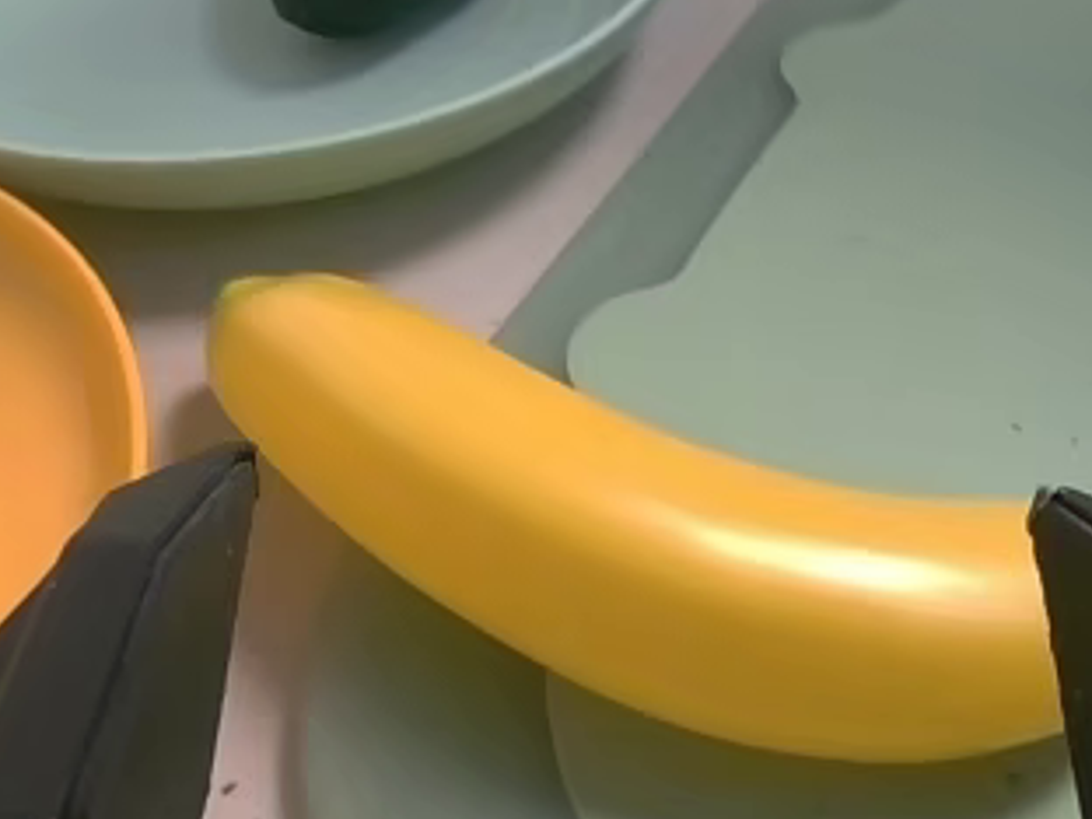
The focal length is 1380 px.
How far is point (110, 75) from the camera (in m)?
0.302
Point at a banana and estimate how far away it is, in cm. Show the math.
Location: (768, 610)
Edge pixels: (582, 682), (664, 436)
Apparent size = √((664 − 582)² + (682 − 436)²) = 259 px
True size ≈ 3.5 cm
Distance from the camera = focal length × true size ÷ apparent size = 1380 × 3.5 ÷ 259 = 18.6 cm
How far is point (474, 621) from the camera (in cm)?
18.8
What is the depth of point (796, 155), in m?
0.273
